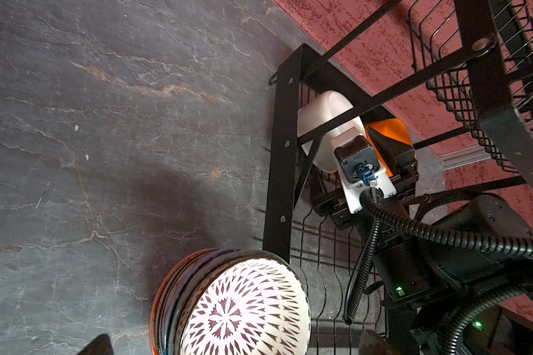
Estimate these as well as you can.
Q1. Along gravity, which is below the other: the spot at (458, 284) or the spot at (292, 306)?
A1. spot at (292, 306)

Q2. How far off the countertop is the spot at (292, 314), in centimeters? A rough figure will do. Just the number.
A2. 11

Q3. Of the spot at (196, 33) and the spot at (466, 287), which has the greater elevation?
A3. spot at (466, 287)

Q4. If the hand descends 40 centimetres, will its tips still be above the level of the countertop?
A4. No

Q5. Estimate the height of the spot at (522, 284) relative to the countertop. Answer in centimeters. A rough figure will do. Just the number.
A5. 22

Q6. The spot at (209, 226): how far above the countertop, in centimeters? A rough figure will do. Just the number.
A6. 0

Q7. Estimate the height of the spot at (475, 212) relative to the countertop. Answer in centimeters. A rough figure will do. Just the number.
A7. 21

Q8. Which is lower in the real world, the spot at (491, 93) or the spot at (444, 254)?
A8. spot at (444, 254)

